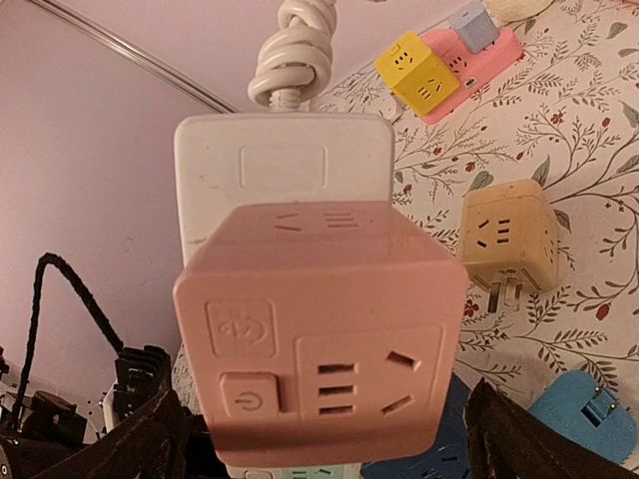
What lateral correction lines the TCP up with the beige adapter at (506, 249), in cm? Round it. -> 10 cm to the right, roughly.
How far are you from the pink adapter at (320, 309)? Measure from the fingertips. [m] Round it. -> I'd put it at 0.05 m.
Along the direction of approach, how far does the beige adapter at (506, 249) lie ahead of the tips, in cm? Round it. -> Approx. 9 cm.
